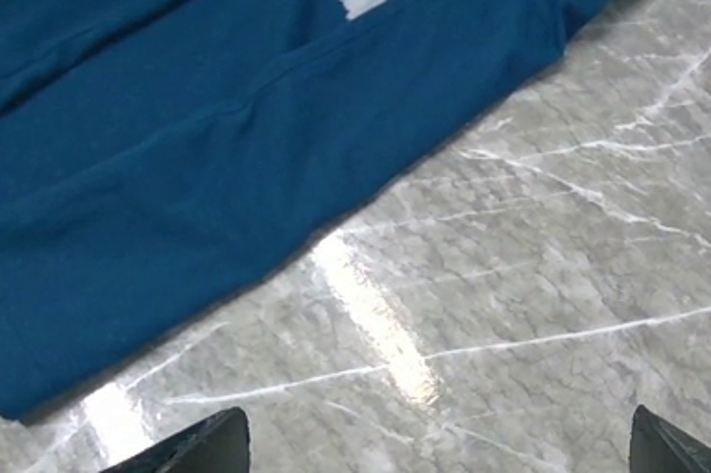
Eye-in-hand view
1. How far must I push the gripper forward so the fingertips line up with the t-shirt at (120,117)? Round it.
26 cm in the pointing direction.
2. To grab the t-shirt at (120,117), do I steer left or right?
left
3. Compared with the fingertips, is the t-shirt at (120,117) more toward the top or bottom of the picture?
The t-shirt at (120,117) is nearer the top of the picture than the fingertips.
